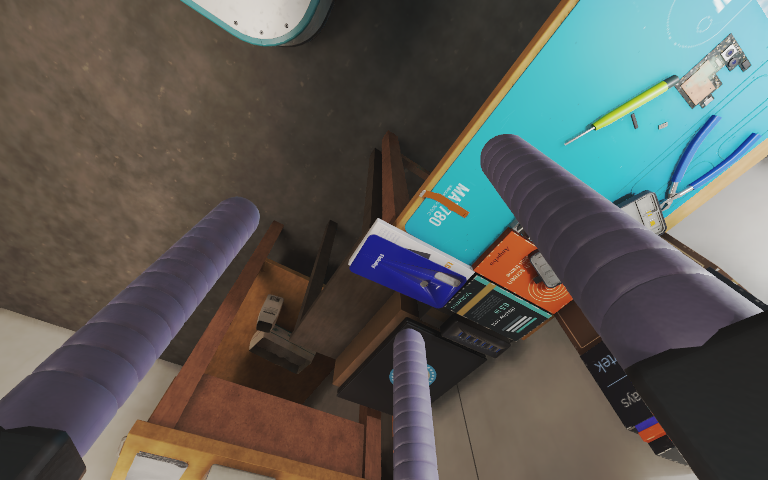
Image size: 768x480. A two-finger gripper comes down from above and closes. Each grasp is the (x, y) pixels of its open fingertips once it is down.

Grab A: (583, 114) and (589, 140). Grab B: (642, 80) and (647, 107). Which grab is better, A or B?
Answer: B

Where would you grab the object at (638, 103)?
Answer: [[611, 99], [619, 124]]

